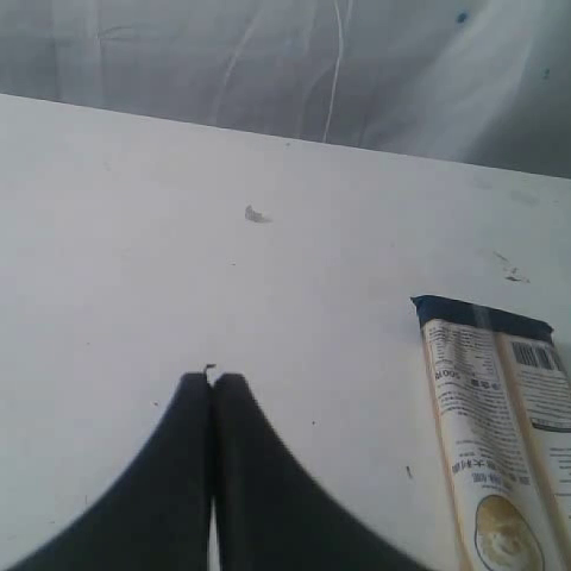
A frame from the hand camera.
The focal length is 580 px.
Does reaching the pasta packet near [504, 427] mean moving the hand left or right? Right.
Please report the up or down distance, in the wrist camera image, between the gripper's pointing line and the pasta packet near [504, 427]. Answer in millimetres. Down 131 millimeters.
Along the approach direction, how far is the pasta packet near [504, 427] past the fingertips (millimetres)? About 174 millimeters.
